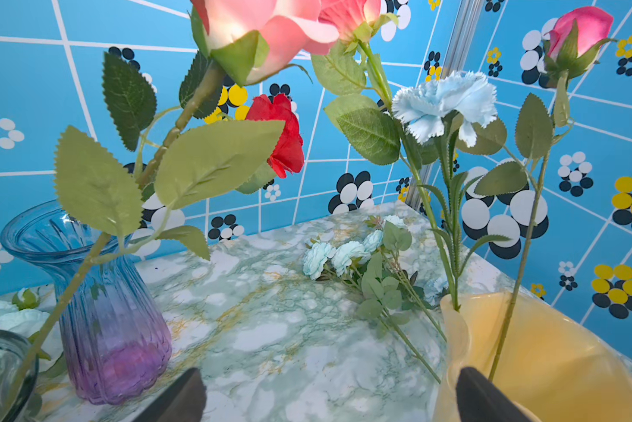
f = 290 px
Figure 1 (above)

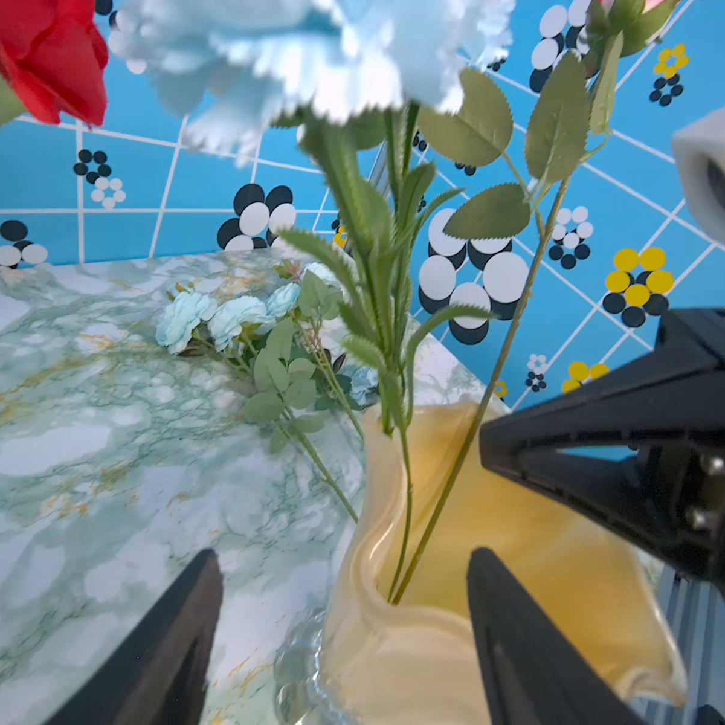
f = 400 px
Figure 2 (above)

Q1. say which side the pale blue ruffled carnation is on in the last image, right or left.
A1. left

